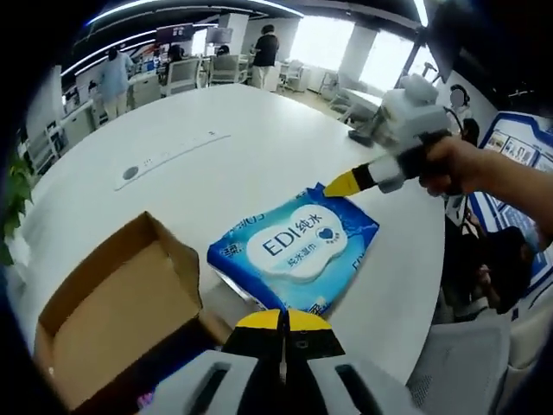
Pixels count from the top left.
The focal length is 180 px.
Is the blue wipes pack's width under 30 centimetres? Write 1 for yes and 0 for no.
1
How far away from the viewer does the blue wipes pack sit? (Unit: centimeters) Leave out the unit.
16.3
